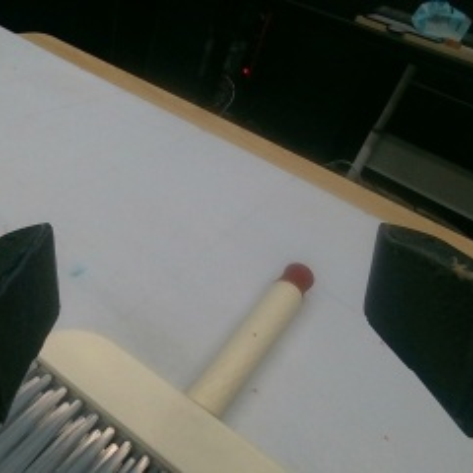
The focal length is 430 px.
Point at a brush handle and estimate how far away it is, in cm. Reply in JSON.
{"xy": [221, 381], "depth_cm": 21.1}
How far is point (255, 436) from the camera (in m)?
0.22
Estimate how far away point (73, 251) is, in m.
0.29
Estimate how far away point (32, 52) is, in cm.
57.6
